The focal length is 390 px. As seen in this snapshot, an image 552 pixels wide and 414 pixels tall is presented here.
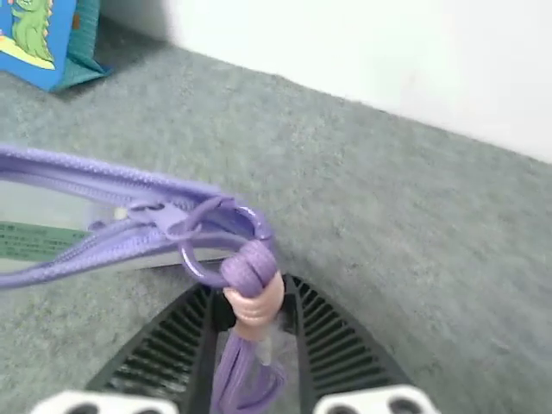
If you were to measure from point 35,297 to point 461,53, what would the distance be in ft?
1.333

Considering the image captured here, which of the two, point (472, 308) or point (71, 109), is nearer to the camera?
point (472, 308)

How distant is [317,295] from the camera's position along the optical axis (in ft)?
0.367

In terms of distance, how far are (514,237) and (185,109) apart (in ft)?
1.136

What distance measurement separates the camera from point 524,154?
14.80 inches

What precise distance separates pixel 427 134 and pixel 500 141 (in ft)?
0.226

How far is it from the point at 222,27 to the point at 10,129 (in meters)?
0.262

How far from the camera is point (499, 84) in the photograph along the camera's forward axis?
0.350 meters

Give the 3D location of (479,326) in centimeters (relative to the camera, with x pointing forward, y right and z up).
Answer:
(27.3, 13.6, -8.3)

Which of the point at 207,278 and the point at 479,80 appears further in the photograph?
the point at 479,80

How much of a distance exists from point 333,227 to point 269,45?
0.244m

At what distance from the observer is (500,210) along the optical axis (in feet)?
1.100

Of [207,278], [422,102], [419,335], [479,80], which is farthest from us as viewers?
[422,102]

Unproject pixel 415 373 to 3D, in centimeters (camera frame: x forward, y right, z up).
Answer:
(25.4, 8.5, -10.8)

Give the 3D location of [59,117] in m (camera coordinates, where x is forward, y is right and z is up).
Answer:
(0.431, -0.249, 0.099)

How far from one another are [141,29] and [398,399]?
588 mm

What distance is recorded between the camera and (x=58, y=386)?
0.253m

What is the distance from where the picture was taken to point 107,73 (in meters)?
0.485

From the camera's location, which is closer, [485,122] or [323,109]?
[485,122]

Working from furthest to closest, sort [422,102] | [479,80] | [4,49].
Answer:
[4,49] > [422,102] > [479,80]

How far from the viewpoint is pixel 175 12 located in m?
0.490

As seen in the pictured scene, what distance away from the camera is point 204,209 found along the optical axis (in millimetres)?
118

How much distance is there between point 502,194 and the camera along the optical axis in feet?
1.135
